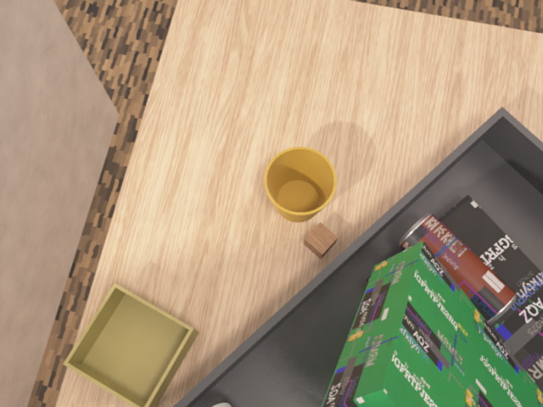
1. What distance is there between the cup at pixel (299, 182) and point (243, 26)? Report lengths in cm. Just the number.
25.0
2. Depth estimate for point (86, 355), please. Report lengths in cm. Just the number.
68.1
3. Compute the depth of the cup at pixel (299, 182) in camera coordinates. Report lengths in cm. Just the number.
74.6
